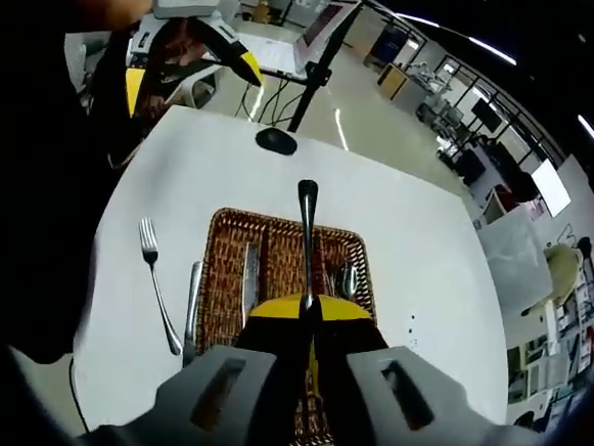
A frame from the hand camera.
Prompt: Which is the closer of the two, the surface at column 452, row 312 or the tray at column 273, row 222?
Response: The tray at column 273, row 222

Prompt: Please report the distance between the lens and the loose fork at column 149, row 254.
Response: Approx. 27 cm

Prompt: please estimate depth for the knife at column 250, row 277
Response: Approx. 32 cm

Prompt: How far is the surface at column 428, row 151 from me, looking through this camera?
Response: Approx. 326 cm

